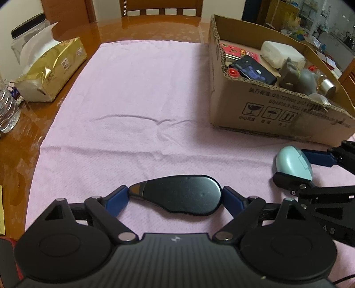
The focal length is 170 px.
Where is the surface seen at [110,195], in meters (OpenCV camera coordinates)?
(-0.050, 0.036, 0.119)

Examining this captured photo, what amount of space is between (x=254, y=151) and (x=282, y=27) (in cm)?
388.3

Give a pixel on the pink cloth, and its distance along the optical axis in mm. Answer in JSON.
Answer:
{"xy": [133, 99], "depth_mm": 212}

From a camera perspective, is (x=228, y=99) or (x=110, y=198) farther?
(x=228, y=99)

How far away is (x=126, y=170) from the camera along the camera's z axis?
0.165 meters

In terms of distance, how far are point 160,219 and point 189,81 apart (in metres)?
0.193

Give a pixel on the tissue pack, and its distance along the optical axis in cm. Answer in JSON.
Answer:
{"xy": [53, 66], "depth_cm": 19.0}

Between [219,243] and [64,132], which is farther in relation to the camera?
[64,132]

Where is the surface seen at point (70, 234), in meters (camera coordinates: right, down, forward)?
(-0.045, 0.036, 0.052)

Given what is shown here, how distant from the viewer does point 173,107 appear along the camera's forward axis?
207 mm

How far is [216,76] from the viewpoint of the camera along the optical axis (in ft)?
0.536

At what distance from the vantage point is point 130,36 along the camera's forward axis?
1.051 feet

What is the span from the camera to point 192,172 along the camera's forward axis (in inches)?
6.57

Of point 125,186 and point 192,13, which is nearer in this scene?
point 125,186

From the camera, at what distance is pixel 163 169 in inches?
6.59

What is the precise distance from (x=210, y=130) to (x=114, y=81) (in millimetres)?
164

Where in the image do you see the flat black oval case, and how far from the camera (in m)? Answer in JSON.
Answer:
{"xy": [184, 195], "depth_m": 0.136}

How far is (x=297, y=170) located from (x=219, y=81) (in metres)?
0.130

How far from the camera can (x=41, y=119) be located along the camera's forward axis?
19.8cm

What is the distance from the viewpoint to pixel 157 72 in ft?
0.794
